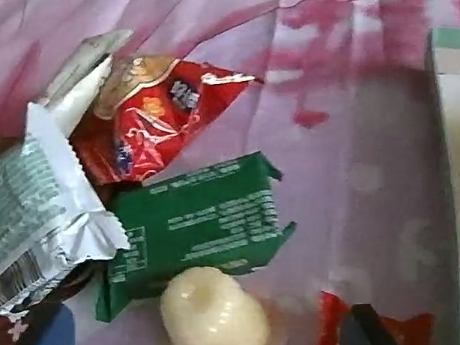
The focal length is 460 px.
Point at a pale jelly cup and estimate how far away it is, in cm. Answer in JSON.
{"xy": [213, 324], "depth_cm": 14.3}
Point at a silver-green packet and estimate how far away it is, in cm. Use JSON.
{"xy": [30, 234], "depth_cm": 16.2}
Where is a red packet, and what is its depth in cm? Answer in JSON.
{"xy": [149, 120], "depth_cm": 19.3}
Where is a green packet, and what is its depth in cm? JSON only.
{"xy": [201, 227], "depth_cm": 17.2}
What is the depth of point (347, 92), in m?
0.225
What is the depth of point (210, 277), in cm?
14.9
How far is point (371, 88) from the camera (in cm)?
22.4
